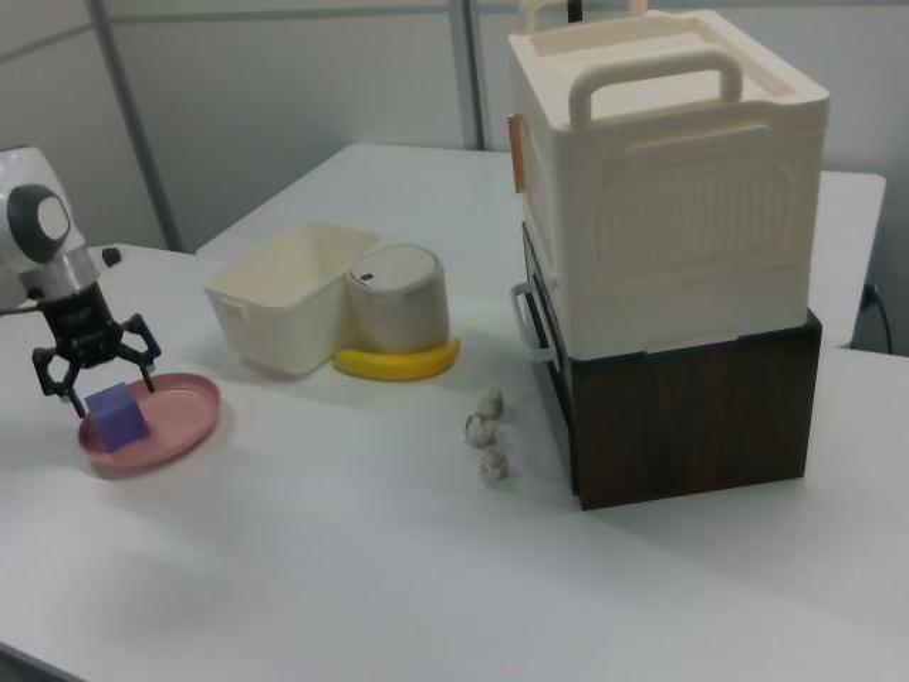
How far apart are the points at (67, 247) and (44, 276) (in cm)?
4.3
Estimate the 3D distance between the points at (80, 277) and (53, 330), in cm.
8.2
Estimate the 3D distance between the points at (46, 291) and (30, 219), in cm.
13.4
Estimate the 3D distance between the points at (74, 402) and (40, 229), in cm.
27.5
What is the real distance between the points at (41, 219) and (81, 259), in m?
0.11
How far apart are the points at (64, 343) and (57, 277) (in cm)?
9.9
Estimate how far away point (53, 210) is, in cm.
99.0
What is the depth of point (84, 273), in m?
1.07
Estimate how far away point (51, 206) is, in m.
0.99
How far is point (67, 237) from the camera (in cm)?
105.5
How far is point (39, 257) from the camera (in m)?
0.97
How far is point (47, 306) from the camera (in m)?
1.08
